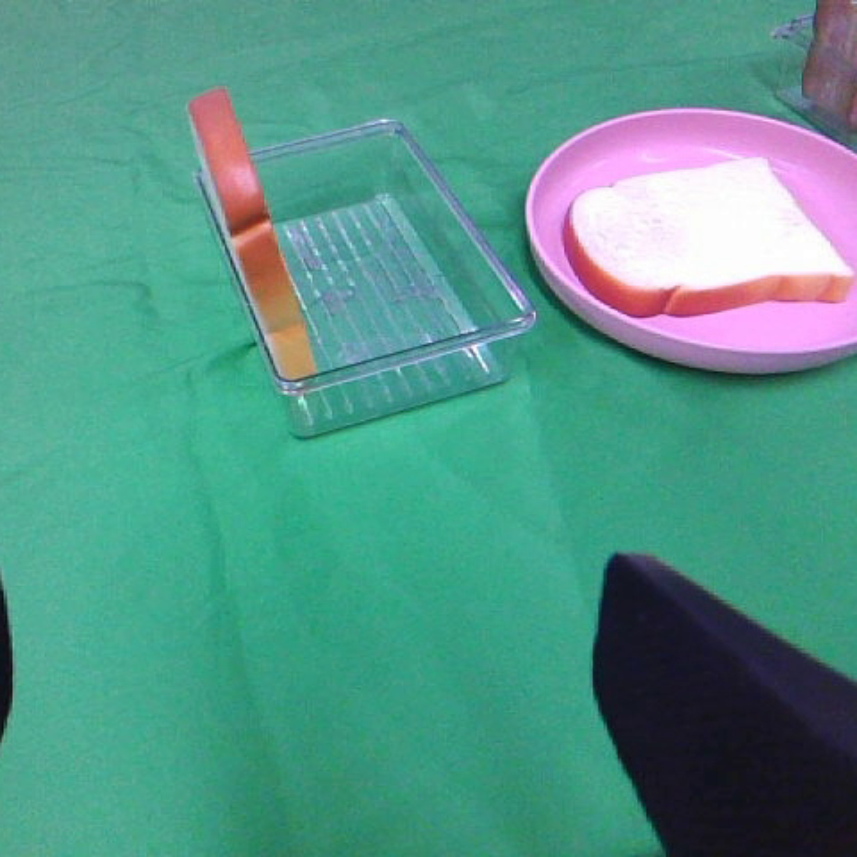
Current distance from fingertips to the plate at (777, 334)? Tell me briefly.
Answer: The fingertips are 43.3 cm from the plate.
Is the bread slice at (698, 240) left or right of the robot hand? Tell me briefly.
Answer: Confirmed: right.
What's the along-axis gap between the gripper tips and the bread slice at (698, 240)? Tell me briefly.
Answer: About 38.6 cm, forward only.
